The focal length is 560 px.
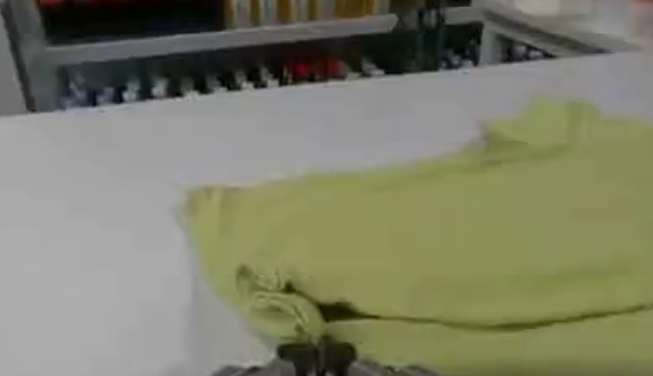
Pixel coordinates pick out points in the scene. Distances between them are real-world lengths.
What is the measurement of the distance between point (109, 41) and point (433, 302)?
1.207 metres

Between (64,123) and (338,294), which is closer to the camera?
(338,294)

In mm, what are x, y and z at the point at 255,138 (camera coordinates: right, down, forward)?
(-75, -51, 580)

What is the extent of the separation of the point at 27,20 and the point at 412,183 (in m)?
1.136

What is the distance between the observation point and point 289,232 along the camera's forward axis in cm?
39.6

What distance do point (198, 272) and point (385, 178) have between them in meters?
0.178

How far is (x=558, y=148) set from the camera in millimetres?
512

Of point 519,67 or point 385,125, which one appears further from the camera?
point 519,67

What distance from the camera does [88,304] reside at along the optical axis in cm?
33.8

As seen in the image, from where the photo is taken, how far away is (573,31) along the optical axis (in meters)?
1.029

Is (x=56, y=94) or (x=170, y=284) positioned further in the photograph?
(x=56, y=94)

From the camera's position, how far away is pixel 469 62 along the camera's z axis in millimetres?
1619

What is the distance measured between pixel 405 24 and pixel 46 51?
0.885 meters

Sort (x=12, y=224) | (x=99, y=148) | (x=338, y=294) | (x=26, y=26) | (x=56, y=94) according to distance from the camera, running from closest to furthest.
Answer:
(x=338, y=294) → (x=12, y=224) → (x=99, y=148) → (x=26, y=26) → (x=56, y=94)

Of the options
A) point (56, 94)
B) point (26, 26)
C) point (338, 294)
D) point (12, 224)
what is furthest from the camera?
point (56, 94)

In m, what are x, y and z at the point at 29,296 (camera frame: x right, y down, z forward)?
(-0.196, 0.071, 0.347)

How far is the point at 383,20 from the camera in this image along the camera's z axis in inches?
57.87

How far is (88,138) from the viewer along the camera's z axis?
0.585 meters

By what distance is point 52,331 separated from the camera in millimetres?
316

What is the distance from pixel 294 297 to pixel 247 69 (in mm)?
1357

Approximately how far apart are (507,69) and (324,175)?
419mm

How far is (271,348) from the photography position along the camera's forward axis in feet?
1.000

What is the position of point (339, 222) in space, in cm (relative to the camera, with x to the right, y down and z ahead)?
(0.9, 2.6, 40.7)
